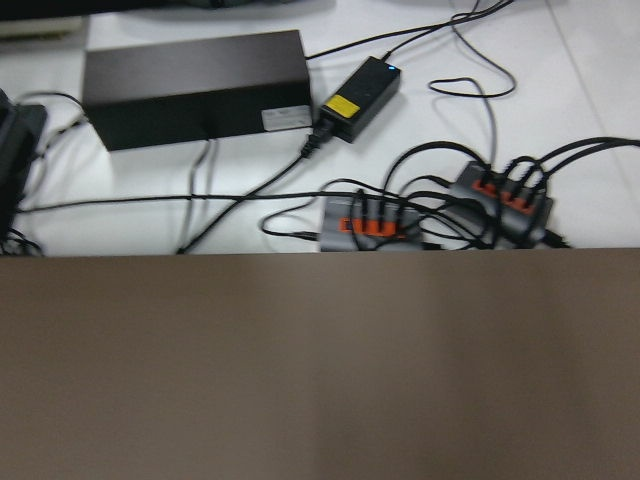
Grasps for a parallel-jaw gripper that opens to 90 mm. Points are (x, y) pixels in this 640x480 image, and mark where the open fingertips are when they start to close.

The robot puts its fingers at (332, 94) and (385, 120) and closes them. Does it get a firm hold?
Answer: Yes

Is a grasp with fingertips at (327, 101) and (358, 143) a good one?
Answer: Yes

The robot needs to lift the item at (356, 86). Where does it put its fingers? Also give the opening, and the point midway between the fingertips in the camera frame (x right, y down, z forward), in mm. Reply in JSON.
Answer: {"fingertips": [[324, 95], [396, 117]], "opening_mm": 85, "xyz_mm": [44, -152, 521]}

